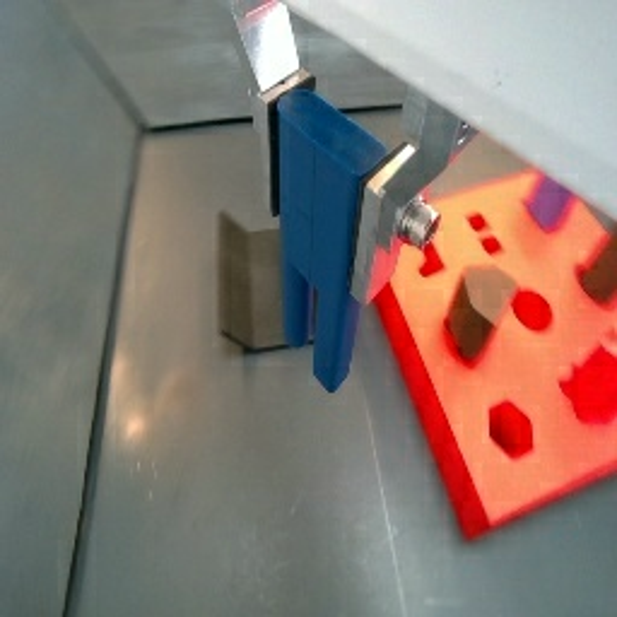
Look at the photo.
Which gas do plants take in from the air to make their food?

Carbon dioxide

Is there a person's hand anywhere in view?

No, there's no hand in view.

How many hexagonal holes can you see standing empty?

Just one

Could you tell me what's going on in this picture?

A metal gripper is holding a blue piece with two prongs above a grey metal surface. To the right is a board with variously shaped holes, and a few pieces are standing in it. A brownish-grey angled piece sits on the surface behind the held one.

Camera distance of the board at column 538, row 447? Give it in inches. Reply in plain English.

About 11.1 in from the camera.

